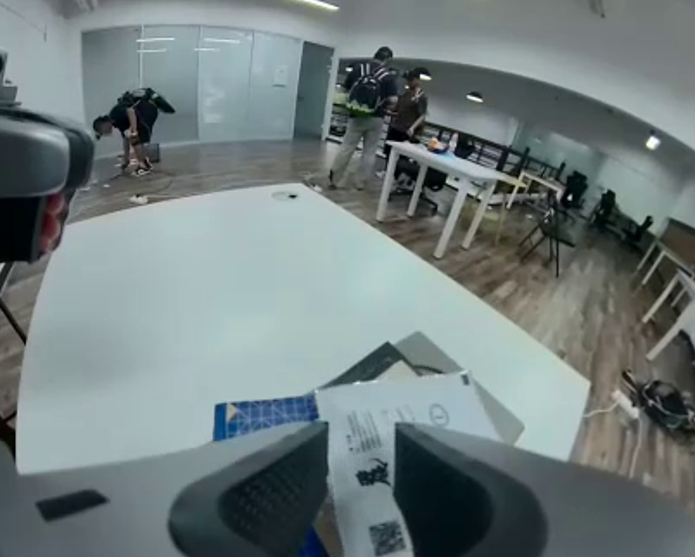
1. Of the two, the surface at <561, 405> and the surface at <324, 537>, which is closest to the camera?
That would be the surface at <324, 537>.
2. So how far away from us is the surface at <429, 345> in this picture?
The surface at <429, 345> sits about 199 mm away.
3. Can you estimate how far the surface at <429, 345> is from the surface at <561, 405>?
Roughly 212 mm.
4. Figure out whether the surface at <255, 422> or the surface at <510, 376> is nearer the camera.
The surface at <255, 422>, it seems.
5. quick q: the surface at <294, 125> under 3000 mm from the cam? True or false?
false
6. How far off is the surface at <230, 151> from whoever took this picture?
Maybe 4308 mm.
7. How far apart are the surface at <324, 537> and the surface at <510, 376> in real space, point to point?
Just about 264 mm.
